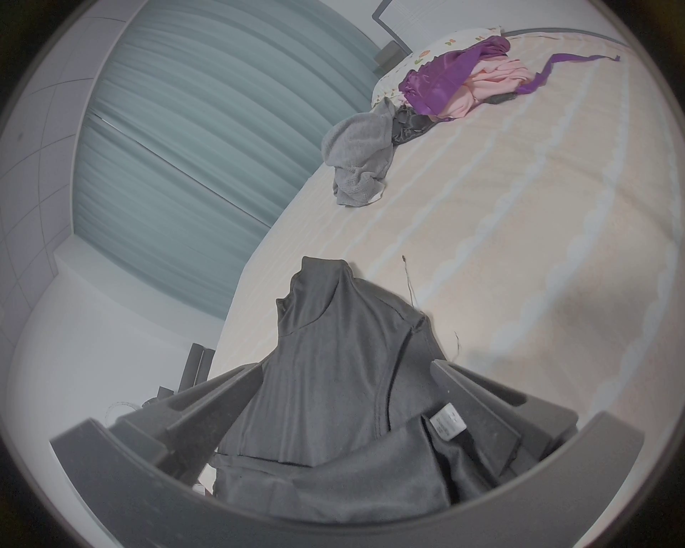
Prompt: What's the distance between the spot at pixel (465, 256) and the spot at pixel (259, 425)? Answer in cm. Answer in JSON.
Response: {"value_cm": 36.9}

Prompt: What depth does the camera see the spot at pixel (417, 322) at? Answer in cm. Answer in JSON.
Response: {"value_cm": 14.5}

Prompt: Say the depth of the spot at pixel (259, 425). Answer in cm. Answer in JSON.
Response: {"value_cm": 23.2}

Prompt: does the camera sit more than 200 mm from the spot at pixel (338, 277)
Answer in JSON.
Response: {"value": true}

